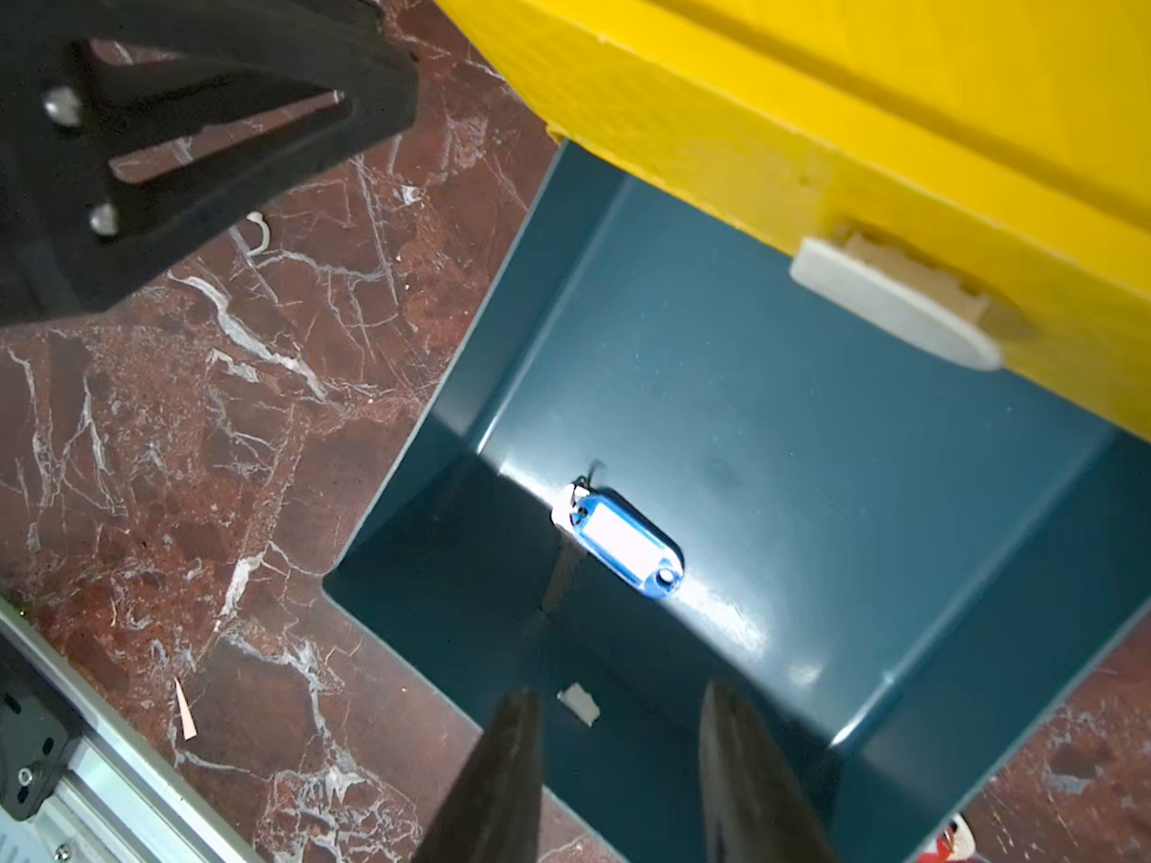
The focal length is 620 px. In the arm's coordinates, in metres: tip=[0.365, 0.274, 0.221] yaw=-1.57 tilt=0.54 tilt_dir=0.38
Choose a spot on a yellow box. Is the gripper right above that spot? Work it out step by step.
Yellow box: pixel (1125, 57)
Where the gripper would land: (703, 522)
Offset right in the image ≈ 0.063 m
Offset up in the image ≈ 0.084 m
Image right, in the arm's axes = (cos(yaw), sin(yaw)) = (cos(-1.57), sin(-1.57)) = (0.001, -1.000)
Image up, in the arm's axes = (-sin(yaw), cos(yaw)) = (1.000, 0.001)
Move = offset right × image right + offset up × image up = 0.063 × (0.001, -1.000) + 0.084 × (1.000, 0.001) = (0.084, -0.063) m
Target = tip + move = (0.365, 0.274) + (0.084, -0.063) = (0.449, 0.211) m
Length of the move = √(0.084² + (-0.063)²) = 0.105 m
Lined up (within 0.02 m)? 0.105 ≥ 0.02, so no
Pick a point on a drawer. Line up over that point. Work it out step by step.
Drawer: pixel (887, 504)
Where the gripper would land: (703, 522)
Offset right in the image ≈ 0.064 m
Offset up in the image ≈ 0.009 m
Image right, in the arm's axes = (cos(yaw), sin(yaw)) = (cos(-1.57), sin(-1.57)) = (0.001, -1.000)
Image up, in the arm's axes = (-sin(yaw), cos(yaw)) = (1.000, 0.001)
Move = offset right × image right + offset up × image up = 0.064 × (0.001, -1.000) + 0.009 × (1.000, 0.001) = (0.009, -0.064) m
Target = tip + move = (0.365, 0.274) + (0.009, -0.064) = (0.374, 0.210) m
Length of the move = √(0.009² + (-0.064)²) = 0.065 m
Lined up before the move (within 0.02 m)? 0.065 ≥ 0.02, so no
